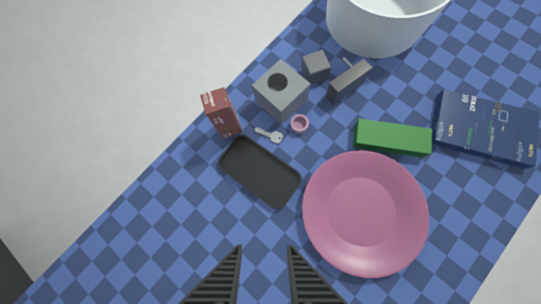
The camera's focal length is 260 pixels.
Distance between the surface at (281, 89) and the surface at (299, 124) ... 2.8 inches
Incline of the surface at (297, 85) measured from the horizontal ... 0°
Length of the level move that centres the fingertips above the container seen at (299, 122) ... 7.5 inches
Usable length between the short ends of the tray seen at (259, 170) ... 5.2 inches
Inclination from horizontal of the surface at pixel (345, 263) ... 26°
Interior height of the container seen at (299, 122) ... 0.5 inches
